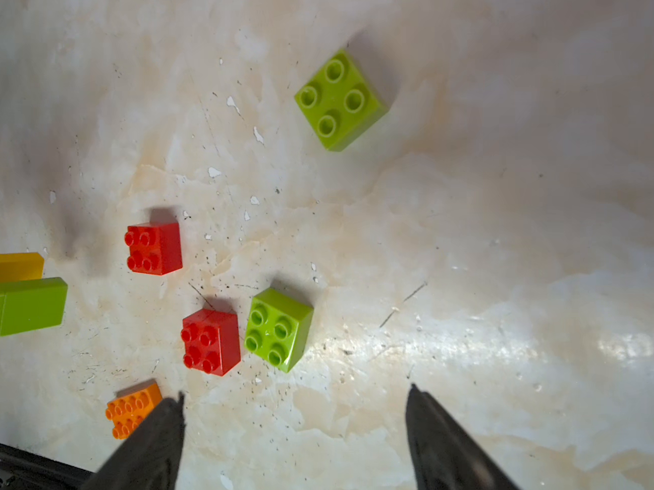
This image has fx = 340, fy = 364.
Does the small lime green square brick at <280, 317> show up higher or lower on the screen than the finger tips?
higher
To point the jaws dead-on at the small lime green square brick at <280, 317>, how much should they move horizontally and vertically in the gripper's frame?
0.9 cm to the left / 4.1 cm down
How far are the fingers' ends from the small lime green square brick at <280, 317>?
9.4 cm
